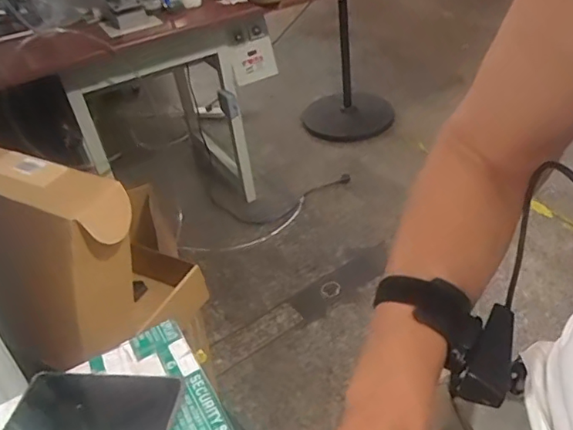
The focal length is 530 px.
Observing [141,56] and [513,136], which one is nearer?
[513,136]

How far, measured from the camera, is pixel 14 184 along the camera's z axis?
31.54 inches

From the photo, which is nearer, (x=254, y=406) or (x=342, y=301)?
(x=254, y=406)

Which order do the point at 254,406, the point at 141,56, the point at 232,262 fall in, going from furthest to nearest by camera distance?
the point at 232,262
the point at 141,56
the point at 254,406

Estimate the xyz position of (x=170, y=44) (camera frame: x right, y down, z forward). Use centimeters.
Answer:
(-32.1, -47.6, 150.1)

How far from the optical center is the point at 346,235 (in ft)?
5.699

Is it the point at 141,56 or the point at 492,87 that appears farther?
the point at 141,56

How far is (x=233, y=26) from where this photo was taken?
1603 millimetres

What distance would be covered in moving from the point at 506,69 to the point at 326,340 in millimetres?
1148

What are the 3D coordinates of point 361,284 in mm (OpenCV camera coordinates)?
(220, 202, 1548)

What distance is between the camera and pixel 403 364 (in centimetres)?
34.2

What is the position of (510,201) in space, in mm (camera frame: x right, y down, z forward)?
(177, -10, 410)

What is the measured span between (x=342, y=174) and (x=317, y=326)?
2.336 ft

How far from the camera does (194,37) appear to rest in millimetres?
1550

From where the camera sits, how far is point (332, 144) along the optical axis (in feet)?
6.996

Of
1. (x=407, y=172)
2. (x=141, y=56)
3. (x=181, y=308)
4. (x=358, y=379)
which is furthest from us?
(x=407, y=172)

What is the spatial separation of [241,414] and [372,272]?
55.5cm

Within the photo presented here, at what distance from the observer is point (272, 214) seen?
74.25 inches

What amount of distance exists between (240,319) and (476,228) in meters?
1.233

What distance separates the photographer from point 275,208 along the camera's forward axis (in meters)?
1.904

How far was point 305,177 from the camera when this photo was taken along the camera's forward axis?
1968 millimetres

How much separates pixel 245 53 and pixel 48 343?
1.059 metres

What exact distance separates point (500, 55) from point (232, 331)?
4.206ft
